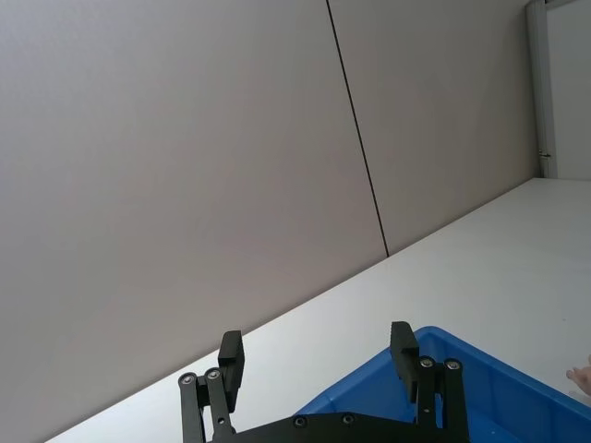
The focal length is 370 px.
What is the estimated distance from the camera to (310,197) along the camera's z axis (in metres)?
0.569

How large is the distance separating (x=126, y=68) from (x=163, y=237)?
21.1 centimetres

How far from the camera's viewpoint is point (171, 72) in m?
0.452

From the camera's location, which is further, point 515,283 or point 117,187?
point 515,283

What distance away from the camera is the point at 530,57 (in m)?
0.722

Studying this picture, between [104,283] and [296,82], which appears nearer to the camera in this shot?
[104,283]

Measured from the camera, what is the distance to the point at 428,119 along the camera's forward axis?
0.646 meters

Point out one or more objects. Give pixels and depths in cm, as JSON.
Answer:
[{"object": "pale vertical trim strip", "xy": [536, 83], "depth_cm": 67.7}]

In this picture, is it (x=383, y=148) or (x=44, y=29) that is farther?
(x=383, y=148)

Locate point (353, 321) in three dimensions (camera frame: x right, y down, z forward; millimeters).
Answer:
(78, 147, 504)

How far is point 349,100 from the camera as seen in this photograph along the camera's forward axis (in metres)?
0.574

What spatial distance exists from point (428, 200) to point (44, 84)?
1.987 feet

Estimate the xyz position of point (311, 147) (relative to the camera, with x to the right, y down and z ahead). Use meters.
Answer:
(0.022, -0.105, 0.557)

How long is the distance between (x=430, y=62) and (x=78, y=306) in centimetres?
65.1

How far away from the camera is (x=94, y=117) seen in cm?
42.1

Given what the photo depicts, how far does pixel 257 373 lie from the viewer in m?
0.457

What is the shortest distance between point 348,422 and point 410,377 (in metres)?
0.044

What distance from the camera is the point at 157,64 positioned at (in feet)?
1.457
